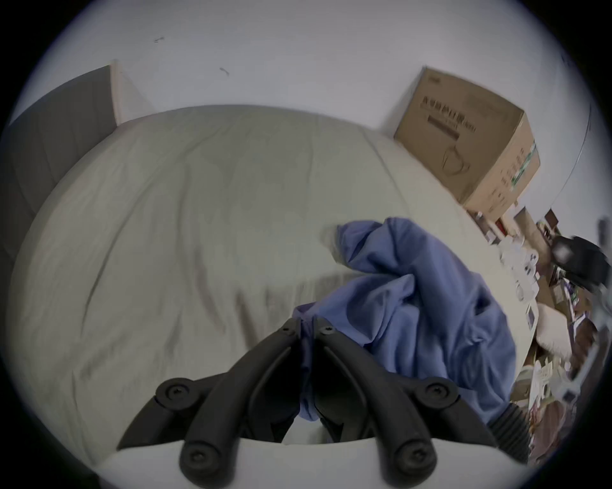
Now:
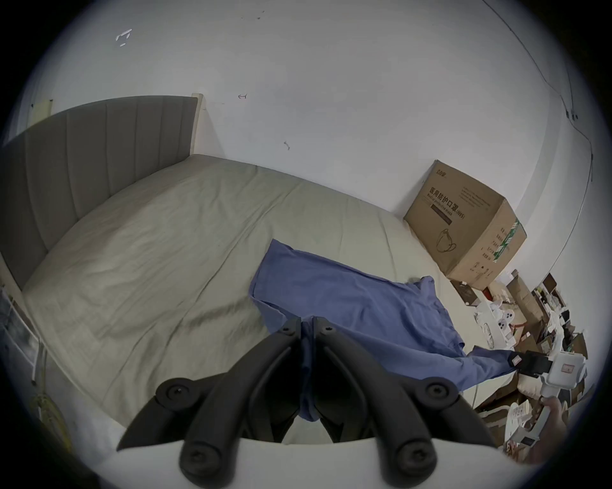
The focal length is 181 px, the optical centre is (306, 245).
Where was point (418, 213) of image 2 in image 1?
[411, 129]
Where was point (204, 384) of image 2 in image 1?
on the gripper
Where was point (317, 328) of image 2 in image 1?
on the gripper
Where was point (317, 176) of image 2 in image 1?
[272, 99]
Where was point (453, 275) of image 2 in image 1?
[468, 204]
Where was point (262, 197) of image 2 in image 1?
[186, 135]
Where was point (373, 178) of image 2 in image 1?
[347, 90]
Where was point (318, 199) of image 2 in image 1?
[274, 120]
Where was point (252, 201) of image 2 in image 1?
[170, 143]
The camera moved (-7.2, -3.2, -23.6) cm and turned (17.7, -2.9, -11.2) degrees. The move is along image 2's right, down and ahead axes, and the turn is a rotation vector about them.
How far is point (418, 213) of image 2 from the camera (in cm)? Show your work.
In image 1: (411, 129)
Lens distortion: too large to triangulate
Depth by eye: about 106.1 cm
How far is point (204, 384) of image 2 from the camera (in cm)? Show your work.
In image 1: it moves with the camera, so can't triangulate
Depth by eye: about 5.0 cm
